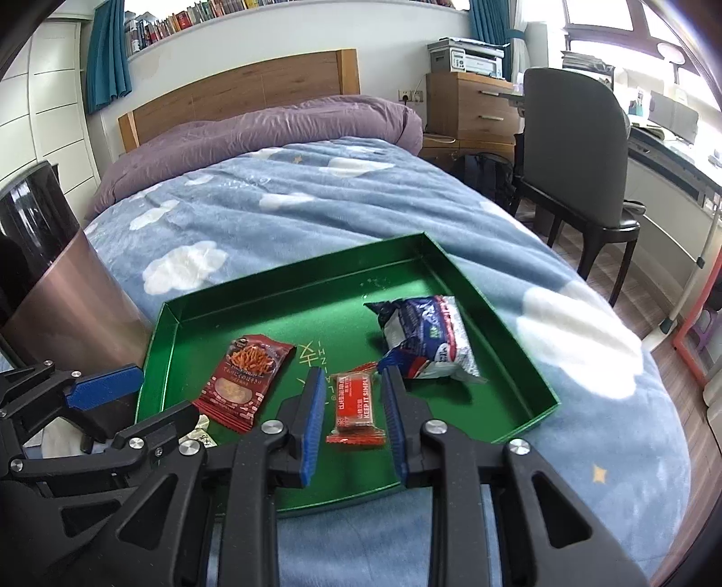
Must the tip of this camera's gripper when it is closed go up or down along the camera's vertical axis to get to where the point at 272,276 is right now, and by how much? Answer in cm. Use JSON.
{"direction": "up", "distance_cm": 6.3}

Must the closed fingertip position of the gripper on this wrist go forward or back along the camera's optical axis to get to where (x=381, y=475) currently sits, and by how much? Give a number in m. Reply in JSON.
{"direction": "forward", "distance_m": 0.022}

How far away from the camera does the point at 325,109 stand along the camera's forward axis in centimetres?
95.6

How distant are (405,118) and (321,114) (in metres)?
0.357

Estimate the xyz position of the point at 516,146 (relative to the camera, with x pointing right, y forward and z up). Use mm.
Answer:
(873, 1117, 834)

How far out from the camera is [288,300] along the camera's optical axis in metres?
0.279

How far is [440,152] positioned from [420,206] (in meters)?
1.206

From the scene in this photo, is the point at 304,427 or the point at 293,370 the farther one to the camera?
the point at 293,370

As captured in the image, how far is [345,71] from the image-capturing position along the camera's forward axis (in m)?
1.200

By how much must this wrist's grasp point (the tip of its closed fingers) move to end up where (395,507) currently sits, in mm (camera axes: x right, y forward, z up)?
(24, 2, -84)

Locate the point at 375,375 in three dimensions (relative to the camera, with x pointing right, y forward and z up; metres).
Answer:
(0.016, 0.199, -0.053)

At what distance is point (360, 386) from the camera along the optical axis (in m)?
0.184

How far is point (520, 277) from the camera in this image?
0.878 ft

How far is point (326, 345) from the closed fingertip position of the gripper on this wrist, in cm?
10.7

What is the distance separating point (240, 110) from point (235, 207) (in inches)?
50.68

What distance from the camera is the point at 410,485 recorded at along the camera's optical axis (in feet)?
0.201

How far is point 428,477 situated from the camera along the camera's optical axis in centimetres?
6.1

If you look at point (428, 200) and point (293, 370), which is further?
point (428, 200)

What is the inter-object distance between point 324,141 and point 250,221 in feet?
2.359

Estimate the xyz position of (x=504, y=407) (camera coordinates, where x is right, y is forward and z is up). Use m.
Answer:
(0.111, 0.172, -0.076)

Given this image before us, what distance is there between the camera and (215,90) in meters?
1.125

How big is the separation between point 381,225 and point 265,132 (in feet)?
2.867

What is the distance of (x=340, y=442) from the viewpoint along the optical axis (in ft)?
0.525

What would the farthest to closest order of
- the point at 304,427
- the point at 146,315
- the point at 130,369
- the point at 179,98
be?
the point at 179,98 > the point at 146,315 > the point at 130,369 > the point at 304,427

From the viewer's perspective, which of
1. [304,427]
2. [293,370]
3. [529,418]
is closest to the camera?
[304,427]

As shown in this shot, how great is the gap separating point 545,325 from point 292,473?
245 millimetres

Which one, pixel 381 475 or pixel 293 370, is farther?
pixel 293 370
